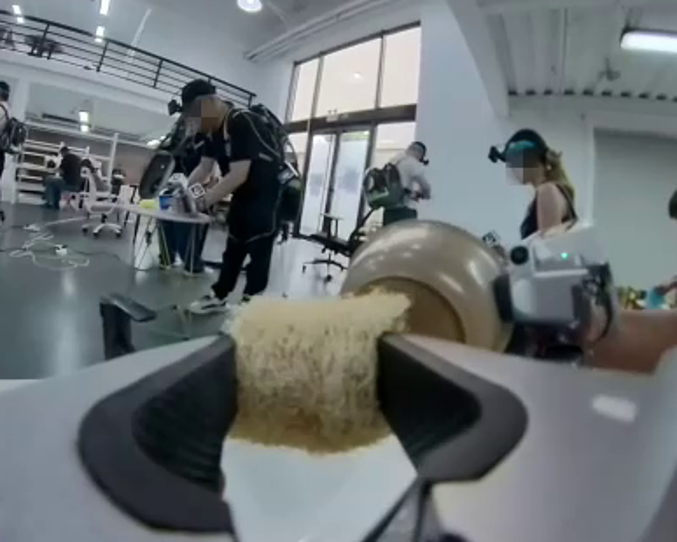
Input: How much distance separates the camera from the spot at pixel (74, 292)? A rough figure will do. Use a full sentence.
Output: Seen from the camera, the spot at pixel (74, 292) lies at a depth of 1.3 metres.
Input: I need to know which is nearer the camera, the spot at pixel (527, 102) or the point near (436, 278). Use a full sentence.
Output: From the camera's viewpoint, the closer of the spot at pixel (527, 102) and the point near (436, 278) is the point near (436, 278).
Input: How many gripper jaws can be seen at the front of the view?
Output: Two jaws.
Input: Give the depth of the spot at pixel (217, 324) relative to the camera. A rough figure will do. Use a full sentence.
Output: Looking through the camera, the spot at pixel (217, 324) is about 1.6 metres away.
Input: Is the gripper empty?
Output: No, it has a tan, rough-textured object between its jaws.
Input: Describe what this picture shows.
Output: A black two-jawed gripper holds a tan, fibrous scrubber-like object next to a shiny brownish rounded object, while people wearing headgear work in a large, bright hall behind.
